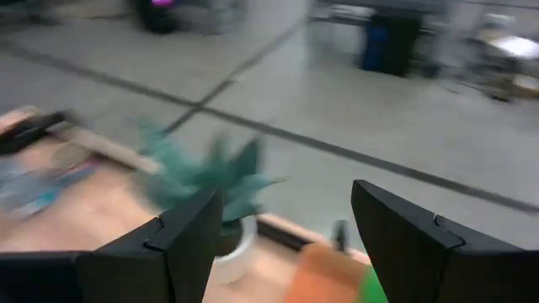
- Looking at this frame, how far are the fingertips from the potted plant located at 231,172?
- Approx. 0.216 m
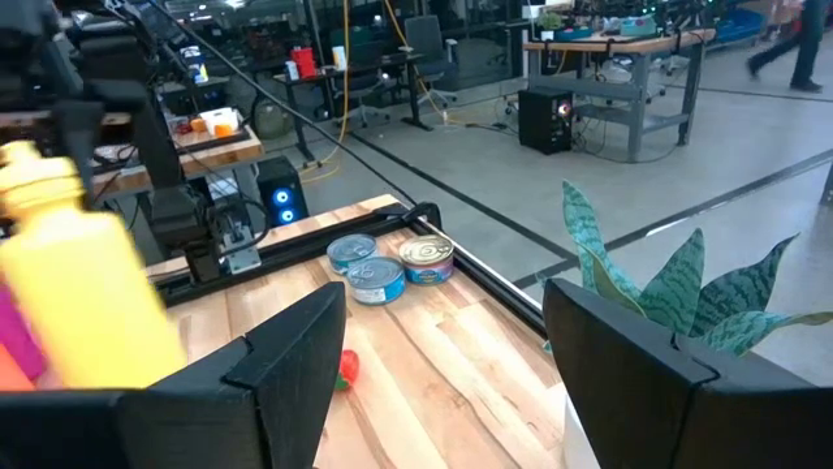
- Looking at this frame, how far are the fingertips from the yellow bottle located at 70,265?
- Approx. 0.278 m
